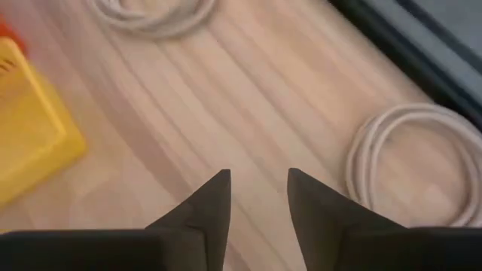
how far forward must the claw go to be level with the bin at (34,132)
13.5 centimeters
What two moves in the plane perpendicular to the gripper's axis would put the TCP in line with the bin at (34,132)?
21.8 centimeters left; 2.6 centimeters down
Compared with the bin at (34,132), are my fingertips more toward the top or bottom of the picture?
bottom
